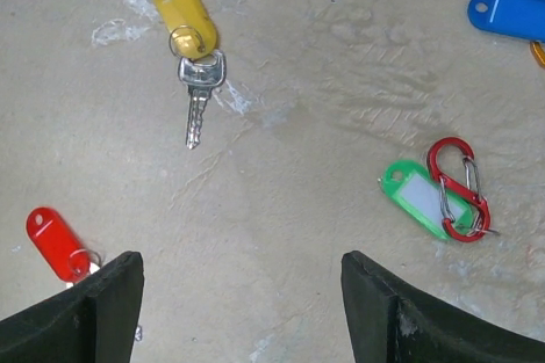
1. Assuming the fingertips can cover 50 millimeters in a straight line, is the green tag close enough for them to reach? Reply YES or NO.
NO.
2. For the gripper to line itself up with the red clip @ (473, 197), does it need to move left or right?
Right.
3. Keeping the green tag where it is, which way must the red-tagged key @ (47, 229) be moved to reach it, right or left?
Right.
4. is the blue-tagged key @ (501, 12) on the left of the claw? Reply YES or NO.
NO.
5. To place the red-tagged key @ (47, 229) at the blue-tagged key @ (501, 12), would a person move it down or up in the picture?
Up.
